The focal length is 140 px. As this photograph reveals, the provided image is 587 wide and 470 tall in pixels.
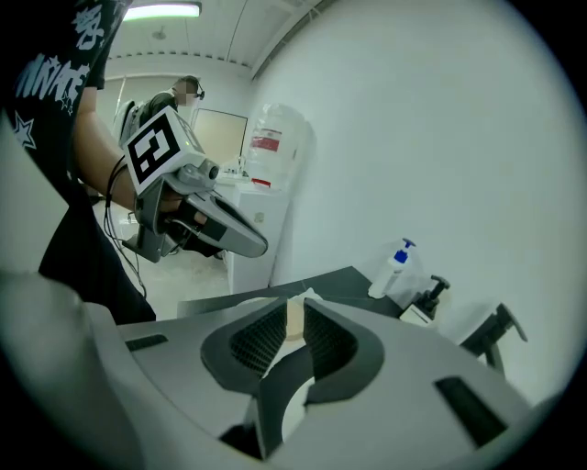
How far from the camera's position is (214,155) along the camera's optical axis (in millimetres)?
2059

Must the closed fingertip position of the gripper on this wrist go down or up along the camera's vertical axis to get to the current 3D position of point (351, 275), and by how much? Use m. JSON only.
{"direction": "down", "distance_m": 0.078}

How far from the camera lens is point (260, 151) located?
2.053 ft

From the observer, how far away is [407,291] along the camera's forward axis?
0.951ft

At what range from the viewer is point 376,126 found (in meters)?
0.346

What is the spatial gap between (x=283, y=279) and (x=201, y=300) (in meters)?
0.677

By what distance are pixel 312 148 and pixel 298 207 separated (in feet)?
1.003

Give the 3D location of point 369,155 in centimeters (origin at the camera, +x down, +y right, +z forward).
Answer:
(-24.9, 24.4, 38.5)

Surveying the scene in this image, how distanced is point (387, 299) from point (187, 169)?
48.3cm

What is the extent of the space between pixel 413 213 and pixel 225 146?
9.141ft

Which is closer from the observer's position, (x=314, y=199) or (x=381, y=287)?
(x=381, y=287)

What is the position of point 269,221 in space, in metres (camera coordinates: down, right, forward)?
(-0.058, -0.140, 0.766)

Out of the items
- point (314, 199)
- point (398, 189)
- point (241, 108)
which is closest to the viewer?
point (398, 189)

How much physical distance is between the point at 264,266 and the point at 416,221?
0.855 m

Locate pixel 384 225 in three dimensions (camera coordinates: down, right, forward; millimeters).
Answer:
(-19, 261, 357)

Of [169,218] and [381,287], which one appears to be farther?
[381,287]

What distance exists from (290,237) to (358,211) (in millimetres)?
432

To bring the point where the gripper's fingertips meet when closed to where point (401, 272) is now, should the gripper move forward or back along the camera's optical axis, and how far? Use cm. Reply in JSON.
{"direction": "forward", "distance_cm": 17.3}

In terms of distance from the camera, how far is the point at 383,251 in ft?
1.172

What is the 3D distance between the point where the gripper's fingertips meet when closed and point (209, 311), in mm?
175

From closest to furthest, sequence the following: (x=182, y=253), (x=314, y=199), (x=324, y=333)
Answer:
1. (x=324, y=333)
2. (x=314, y=199)
3. (x=182, y=253)

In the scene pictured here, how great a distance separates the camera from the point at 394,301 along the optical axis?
1.022 feet

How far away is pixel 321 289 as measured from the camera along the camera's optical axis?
1.010 feet

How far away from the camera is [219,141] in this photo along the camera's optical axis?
79.38 inches

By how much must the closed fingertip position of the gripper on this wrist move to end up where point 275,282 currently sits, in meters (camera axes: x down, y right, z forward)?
(0.302, -0.124, 0.832)

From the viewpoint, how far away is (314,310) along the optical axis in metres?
0.095

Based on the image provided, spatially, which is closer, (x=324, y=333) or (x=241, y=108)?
(x=324, y=333)
